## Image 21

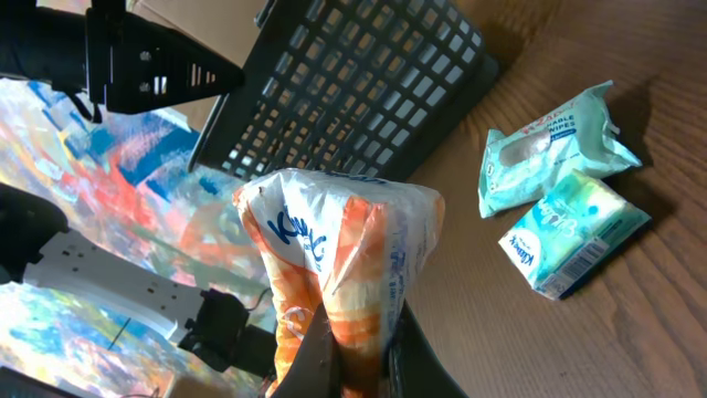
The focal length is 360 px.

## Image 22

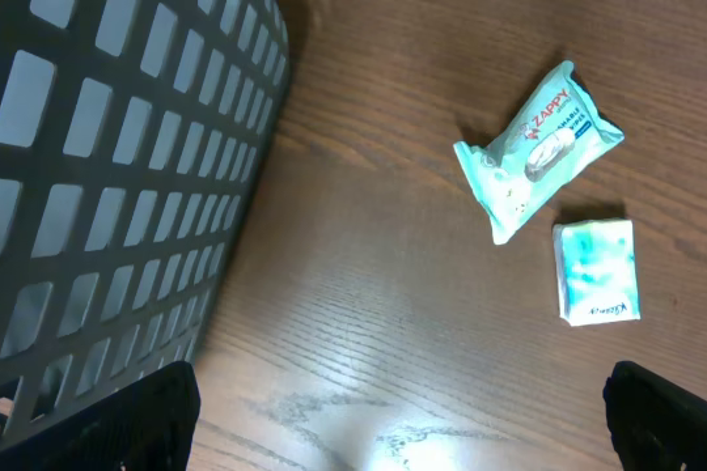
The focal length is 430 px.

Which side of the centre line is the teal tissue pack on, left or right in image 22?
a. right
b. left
a

